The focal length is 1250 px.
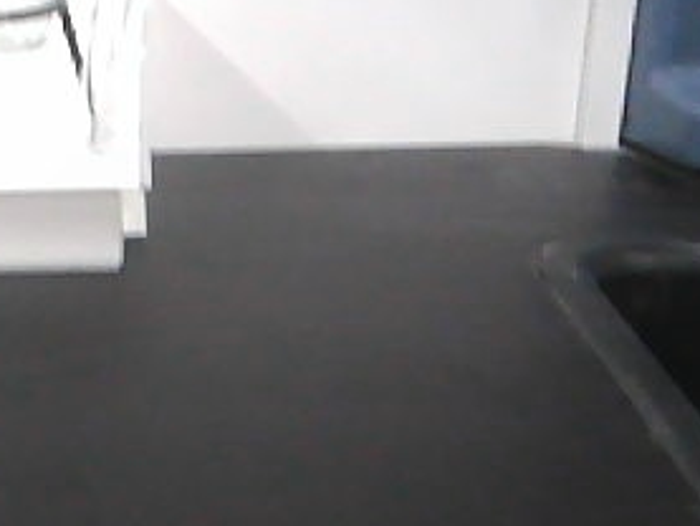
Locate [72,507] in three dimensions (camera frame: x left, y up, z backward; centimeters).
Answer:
(10.5, -9.3, -46.5)

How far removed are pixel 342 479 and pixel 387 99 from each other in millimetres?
461

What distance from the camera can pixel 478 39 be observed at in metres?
0.906

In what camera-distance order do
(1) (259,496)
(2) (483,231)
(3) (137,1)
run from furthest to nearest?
(2) (483,231), (3) (137,1), (1) (259,496)

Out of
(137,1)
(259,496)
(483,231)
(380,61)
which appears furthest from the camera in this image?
(380,61)

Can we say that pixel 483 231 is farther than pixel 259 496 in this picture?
Yes

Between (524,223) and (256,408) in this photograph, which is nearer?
(256,408)

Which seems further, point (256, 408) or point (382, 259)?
point (382, 259)

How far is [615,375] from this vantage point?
600mm

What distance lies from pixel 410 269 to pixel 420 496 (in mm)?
228

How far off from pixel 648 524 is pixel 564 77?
19.88 inches

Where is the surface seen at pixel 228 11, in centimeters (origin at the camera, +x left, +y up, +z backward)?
(8.3, 17.3, -86.3)

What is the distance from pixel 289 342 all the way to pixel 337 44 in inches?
13.35

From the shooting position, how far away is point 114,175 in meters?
0.644

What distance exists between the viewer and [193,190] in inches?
31.45

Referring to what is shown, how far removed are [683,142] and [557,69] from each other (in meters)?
0.113

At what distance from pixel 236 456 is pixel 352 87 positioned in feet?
1.462

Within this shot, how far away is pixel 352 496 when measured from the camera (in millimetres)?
484

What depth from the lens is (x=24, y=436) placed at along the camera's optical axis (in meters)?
0.511

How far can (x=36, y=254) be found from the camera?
0.672m

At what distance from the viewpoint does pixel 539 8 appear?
2.967 feet

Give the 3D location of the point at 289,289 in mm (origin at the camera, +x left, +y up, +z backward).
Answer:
(32, -14, -668)

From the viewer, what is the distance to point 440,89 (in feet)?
3.003
